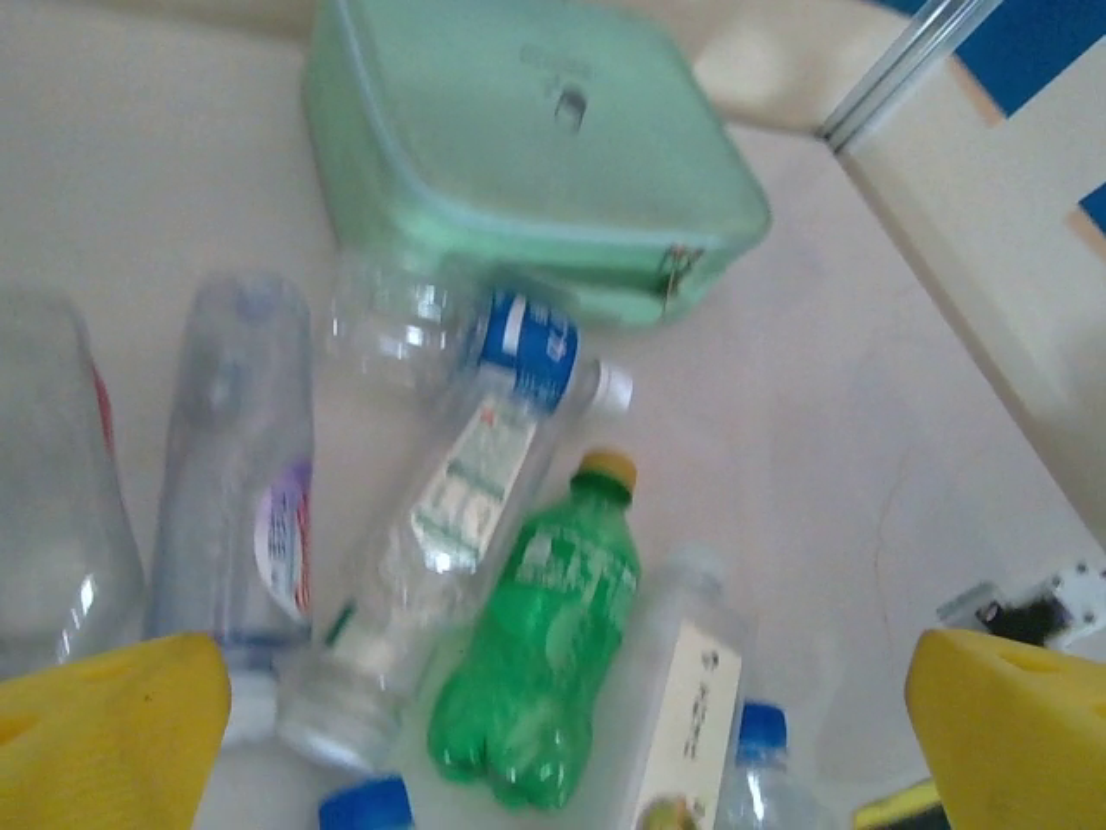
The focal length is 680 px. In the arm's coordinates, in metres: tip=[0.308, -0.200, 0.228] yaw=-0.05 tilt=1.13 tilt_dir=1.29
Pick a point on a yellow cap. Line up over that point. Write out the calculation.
Yellow cap: at (609, 466)
Spot straight below the gripper: (325, 805)
Error right in the image ≈ 0.104 m
Error up in the image ≈ 0.149 m
Image right, in the arm's axes = (cos(yaw), sin(yaw)) = (cos(-0.05), sin(-0.05)) = (0.999, -0.050)
Image up, in the arm's axes = (-sin(yaw), cos(yaw)) = (0.050, 0.999)
Move = error right * image right + error up * image up = 0.104 * (0.999, -0.050) + 0.149 * (0.050, 0.999) = (0.111, 0.144) m
Goal = tip + move = (0.308, -0.200) + (0.111, 0.144) = (0.419, -0.056) m
Length of the move = sqrt(0.111^2 + 0.144^2) = 0.182 m
Lined up already (within 0.02 m)? 0.182 >= 0.02, so no
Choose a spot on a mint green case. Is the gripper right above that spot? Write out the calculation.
Mint green case: at (521, 140)
Spot straight below the gripper: (325, 805)
Error right in the image ≈ 0.030 m
Error up in the image ≈ 0.304 m
Image right, in the arm's axes = (cos(yaw), sin(yaw)) = (cos(-0.05), sin(-0.05)) = (0.999, -0.050)
Image up, in the arm's axes = (-sin(yaw), cos(yaw)) = (0.050, 0.999)
Move = error right * image right + error up * image up = 0.030 * (0.999, -0.050) + 0.304 * (0.050, 0.999) = (0.045, 0.302) m
Goal = tip + move = (0.308, -0.200) + (0.045, 0.302) = (0.353, 0.102) m
Length of the move = sqrt(0.045^2 + 0.302^2) = 0.305 m
Lined up (within 0.02 m)? 0.305 >= 0.02, so no
